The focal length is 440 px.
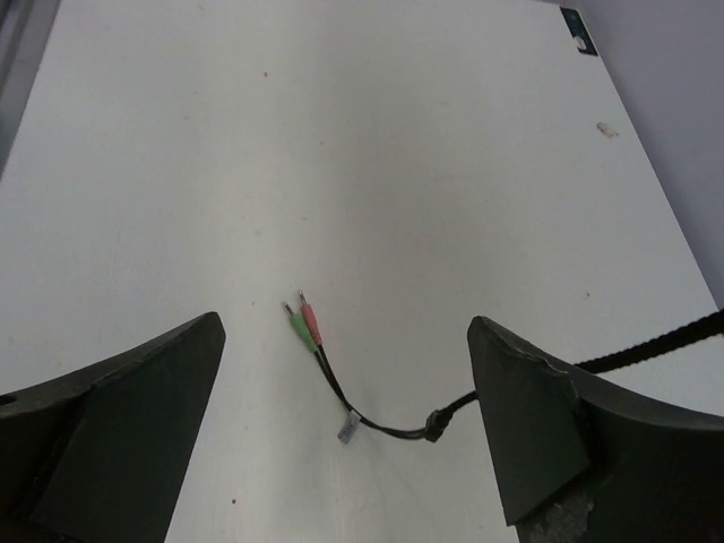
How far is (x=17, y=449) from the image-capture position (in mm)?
62

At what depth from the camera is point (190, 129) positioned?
1.375 ft

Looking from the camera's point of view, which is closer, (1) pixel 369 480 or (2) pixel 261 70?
(1) pixel 369 480

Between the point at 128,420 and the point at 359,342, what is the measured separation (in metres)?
0.278

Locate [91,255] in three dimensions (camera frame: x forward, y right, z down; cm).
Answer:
(34.4, -21.2, -1.8)

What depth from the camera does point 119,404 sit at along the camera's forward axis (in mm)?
88

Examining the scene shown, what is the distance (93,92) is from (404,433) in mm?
416

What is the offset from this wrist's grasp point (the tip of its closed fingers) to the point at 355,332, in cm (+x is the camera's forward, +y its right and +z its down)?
(21.9, 0.1, 2.8)

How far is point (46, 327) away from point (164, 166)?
6.48 inches

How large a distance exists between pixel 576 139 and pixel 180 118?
18.18 inches

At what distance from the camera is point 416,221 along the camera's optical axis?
1.425 feet

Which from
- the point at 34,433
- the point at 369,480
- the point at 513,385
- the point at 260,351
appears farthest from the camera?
the point at 260,351

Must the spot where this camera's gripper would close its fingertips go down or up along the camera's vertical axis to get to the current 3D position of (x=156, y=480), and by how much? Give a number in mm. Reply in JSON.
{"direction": "down", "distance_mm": 32}

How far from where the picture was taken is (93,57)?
42.9 cm

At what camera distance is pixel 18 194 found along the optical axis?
0.352 metres

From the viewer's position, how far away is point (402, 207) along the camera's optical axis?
17.22 inches

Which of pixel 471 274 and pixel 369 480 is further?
pixel 471 274

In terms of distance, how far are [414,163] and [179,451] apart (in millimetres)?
402

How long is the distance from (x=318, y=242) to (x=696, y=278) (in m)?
0.427

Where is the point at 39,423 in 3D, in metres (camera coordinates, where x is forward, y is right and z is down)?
(0.066, -0.049, 0.022)

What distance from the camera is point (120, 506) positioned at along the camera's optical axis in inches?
3.50

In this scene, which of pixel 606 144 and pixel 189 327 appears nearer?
pixel 189 327

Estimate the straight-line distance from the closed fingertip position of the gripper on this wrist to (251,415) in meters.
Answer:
0.204

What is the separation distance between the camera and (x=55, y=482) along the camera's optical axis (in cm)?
7.0

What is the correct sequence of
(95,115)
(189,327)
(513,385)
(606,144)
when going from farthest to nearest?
(606,144) → (95,115) → (189,327) → (513,385)

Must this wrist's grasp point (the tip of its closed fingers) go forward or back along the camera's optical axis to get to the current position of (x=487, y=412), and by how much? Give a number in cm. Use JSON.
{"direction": "back", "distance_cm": 2.0}

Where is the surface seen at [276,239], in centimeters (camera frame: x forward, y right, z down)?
(38.9, -7.5, -3.4)
